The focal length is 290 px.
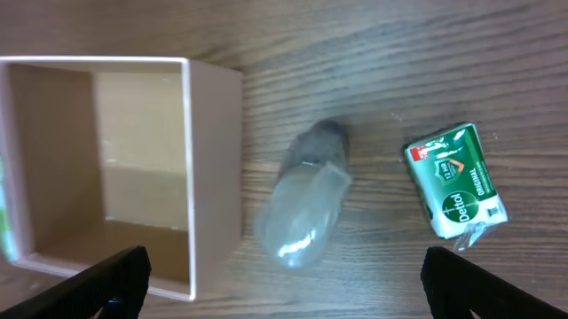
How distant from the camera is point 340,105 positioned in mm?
275

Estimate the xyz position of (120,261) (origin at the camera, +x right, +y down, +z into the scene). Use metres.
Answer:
(-0.046, 0.030, 0.081)

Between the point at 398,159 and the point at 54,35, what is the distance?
41.0cm

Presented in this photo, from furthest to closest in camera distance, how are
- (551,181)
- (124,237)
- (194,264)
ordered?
1. (124,237)
2. (551,181)
3. (194,264)

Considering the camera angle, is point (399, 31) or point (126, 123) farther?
point (126, 123)

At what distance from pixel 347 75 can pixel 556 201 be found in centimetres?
21.1

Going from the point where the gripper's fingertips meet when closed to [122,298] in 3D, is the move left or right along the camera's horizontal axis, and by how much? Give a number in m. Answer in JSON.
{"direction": "left", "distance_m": 0.046}

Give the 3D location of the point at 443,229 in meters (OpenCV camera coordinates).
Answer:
(0.140, 0.062, 0.248)

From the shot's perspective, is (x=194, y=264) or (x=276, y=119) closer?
(x=194, y=264)

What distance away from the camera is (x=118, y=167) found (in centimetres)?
34.6

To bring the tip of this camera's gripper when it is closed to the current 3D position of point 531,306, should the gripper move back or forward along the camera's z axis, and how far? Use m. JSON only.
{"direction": "back", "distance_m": 0.038}

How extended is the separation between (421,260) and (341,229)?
8.3cm

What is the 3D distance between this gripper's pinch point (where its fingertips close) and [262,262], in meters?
0.247

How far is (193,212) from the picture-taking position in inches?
8.43

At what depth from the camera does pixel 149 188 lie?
34.1 centimetres

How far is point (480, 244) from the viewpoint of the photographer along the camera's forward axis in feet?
0.880

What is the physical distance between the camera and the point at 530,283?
10.41 inches

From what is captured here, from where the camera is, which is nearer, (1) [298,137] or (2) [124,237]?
(1) [298,137]

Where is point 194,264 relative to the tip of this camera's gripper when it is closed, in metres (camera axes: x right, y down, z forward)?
(-0.067, 0.047, 0.127)

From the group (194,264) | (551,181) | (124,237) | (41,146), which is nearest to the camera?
(194,264)

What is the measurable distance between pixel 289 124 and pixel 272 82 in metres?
0.045

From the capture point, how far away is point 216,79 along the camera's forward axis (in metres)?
0.237

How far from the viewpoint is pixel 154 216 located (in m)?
0.346

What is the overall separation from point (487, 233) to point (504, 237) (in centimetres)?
1.4

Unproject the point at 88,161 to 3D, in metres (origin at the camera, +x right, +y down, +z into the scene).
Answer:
(-0.217, 0.004, 0.321)

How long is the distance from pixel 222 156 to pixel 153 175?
0.414ft

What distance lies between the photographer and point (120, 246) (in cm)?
29.5
